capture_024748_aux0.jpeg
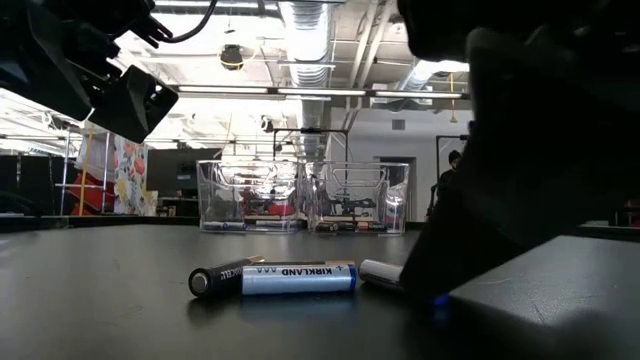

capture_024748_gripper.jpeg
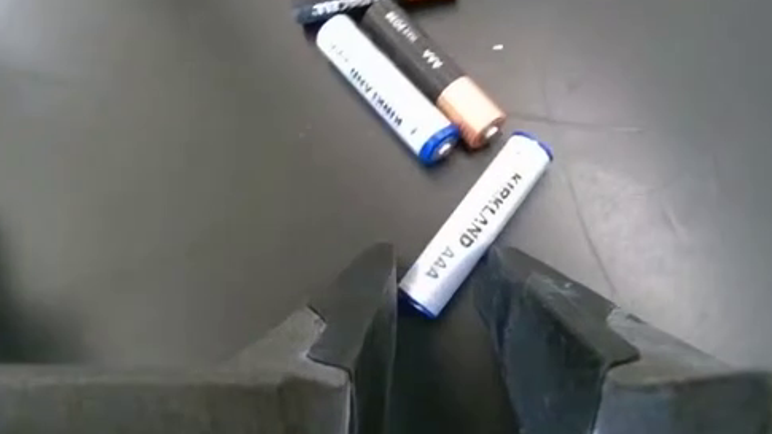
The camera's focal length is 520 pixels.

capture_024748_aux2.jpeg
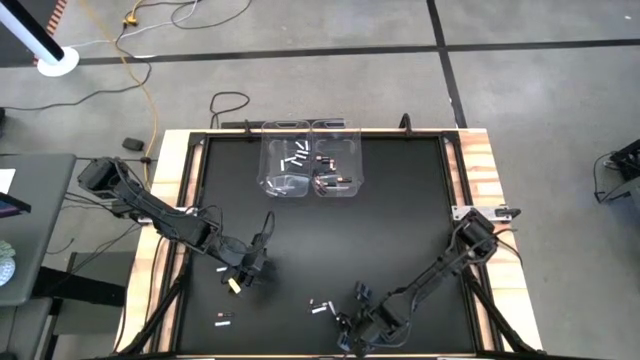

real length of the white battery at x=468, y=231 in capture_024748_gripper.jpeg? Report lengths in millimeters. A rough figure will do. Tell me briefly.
Approximately 40 millimetres.
